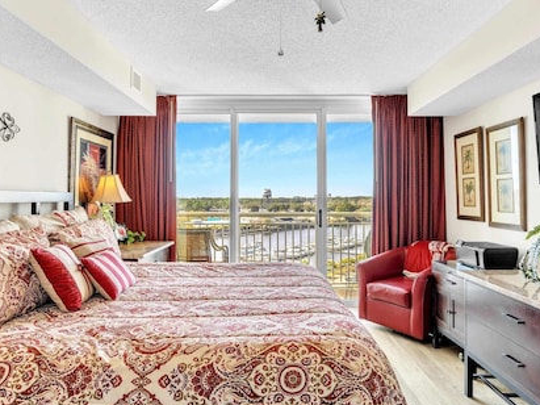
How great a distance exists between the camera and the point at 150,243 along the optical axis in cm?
451

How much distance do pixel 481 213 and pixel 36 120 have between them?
4060 mm

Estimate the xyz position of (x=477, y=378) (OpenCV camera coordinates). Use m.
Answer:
(1.41, 1.18, 2.89)

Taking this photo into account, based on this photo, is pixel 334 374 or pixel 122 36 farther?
pixel 122 36

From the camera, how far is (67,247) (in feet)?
7.84

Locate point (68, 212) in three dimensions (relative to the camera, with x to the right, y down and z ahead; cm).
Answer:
(-154, 7, 322)

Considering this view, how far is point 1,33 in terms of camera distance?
230cm

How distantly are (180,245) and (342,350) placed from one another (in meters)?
3.83

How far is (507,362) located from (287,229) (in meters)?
3.22

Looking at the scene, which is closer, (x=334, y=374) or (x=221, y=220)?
(x=334, y=374)

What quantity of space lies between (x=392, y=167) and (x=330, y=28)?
7.50 ft

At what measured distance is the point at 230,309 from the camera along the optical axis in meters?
2.10

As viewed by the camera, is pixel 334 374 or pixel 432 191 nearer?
pixel 334 374

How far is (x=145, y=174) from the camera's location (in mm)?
4903

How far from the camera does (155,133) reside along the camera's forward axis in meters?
4.88

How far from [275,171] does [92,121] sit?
2125mm

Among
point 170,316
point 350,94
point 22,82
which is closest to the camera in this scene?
point 170,316

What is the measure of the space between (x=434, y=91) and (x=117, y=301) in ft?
10.6

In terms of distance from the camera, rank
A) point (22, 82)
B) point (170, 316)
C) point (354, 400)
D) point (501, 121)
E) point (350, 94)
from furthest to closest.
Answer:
1. point (350, 94)
2. point (501, 121)
3. point (22, 82)
4. point (170, 316)
5. point (354, 400)

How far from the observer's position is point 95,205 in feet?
13.4

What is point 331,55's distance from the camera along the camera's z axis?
11.5ft

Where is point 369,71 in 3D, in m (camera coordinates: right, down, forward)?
(0.95, -1.25, 3.94)

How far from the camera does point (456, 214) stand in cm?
462
